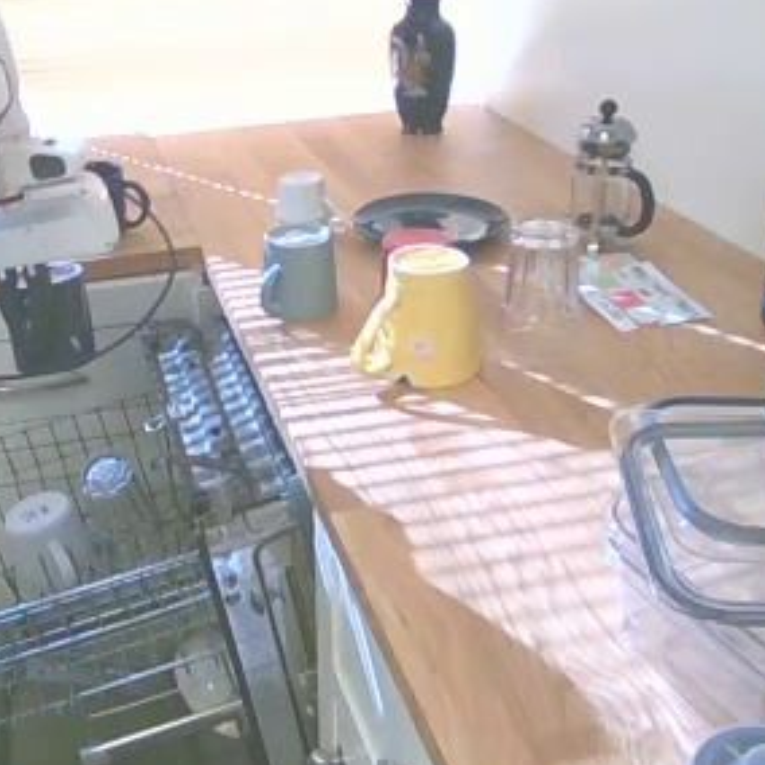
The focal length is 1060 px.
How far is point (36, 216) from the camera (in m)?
0.979
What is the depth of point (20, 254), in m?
0.990
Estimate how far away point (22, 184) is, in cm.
94.9
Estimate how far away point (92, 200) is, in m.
0.963
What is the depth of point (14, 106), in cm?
94.7
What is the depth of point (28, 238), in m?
0.984
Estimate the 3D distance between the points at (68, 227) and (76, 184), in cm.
4.5
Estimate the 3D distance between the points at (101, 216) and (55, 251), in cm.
5.8
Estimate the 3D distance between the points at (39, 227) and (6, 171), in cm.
6.6
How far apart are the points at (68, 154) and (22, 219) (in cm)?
8.0
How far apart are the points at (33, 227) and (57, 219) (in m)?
0.025
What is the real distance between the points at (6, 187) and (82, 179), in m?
0.068
